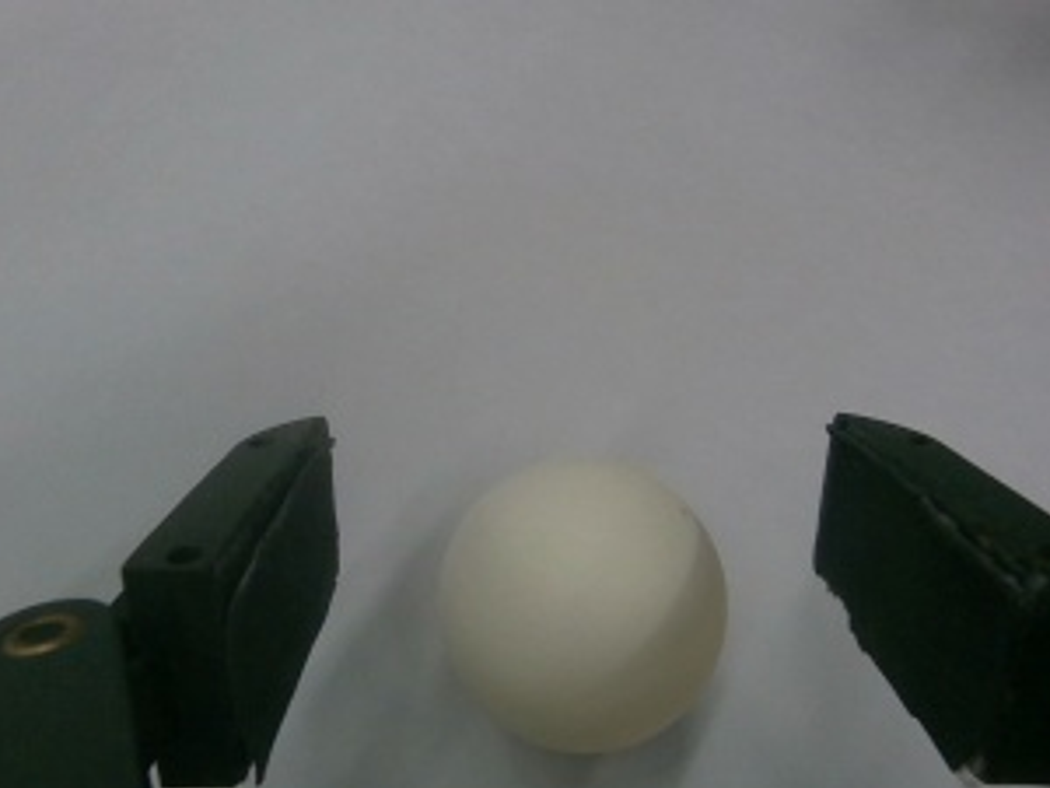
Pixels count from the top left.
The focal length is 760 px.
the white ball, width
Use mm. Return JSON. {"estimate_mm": 39}
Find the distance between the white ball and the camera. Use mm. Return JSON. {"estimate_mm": 94}
